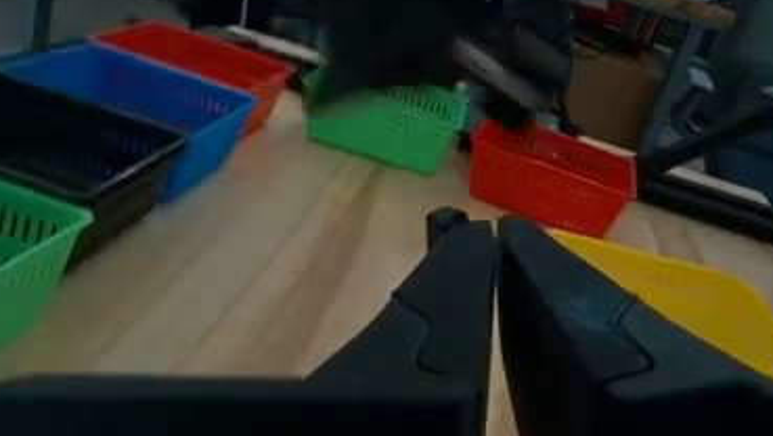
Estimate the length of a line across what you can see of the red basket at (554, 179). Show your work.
Actual span ≈ 14.6 cm
Opposite edges: (474, 153), (625, 203)
Span in the image = √((625 - 474)² + (203 - 153)²) = 159 px
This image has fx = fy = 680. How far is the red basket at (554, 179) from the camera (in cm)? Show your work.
Distance = focal length × actual span / span in the image = 680 × 14.6 / 159 = 62.4 cm
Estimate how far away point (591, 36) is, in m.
2.791
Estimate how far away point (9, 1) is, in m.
3.366
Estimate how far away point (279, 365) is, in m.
0.356
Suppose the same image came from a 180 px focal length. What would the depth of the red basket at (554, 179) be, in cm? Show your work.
Distance = focal length × actual span / span in the image = 180 × 14.6 / 159 = 16.5 cm
